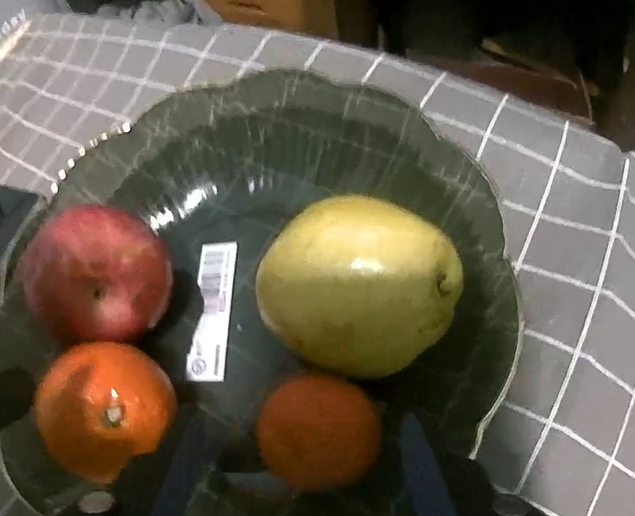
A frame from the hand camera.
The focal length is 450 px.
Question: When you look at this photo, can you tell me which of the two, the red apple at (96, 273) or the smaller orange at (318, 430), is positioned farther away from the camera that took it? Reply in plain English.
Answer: The red apple.

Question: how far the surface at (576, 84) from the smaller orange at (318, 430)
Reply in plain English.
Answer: That's roughly 62.1 cm.

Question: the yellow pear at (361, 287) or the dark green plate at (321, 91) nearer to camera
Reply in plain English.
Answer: The yellow pear is nearer the lens.

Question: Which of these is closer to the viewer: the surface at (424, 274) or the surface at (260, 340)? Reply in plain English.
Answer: Looks like the surface at (424, 274).

